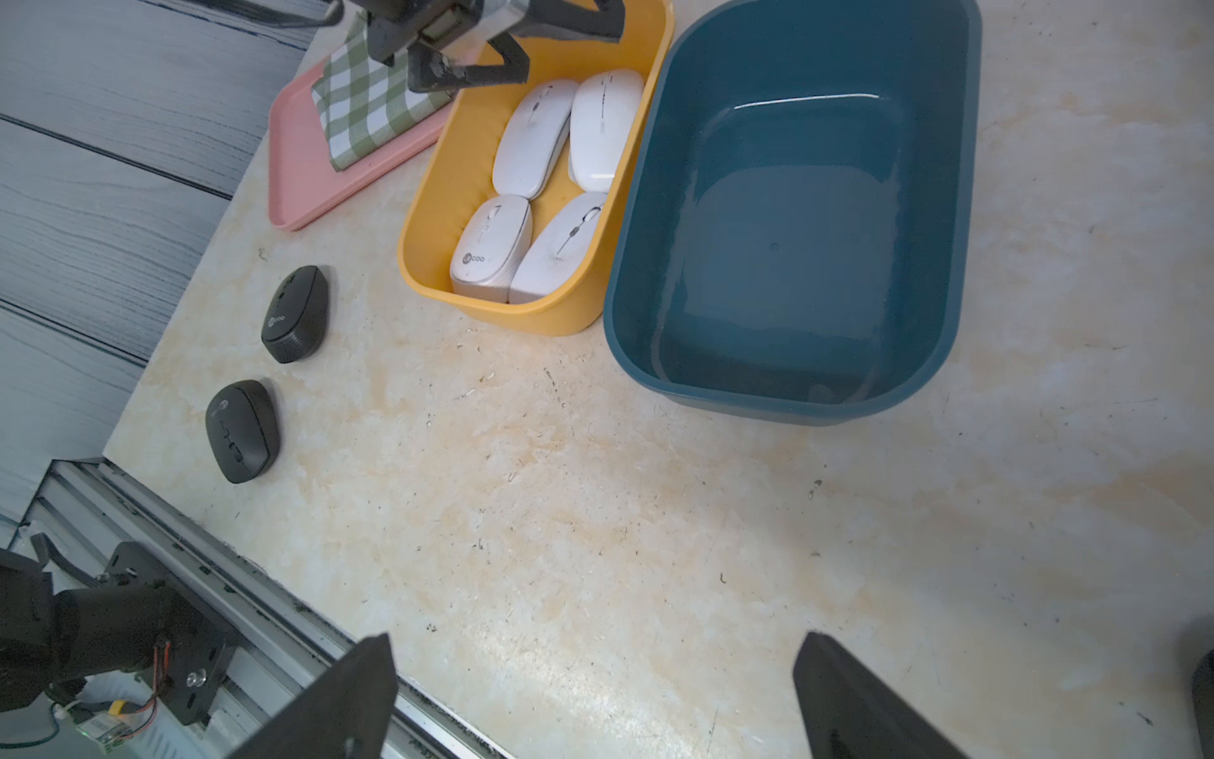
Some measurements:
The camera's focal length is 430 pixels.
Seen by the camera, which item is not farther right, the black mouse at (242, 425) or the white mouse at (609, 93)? the black mouse
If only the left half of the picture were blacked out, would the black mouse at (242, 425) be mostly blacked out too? yes
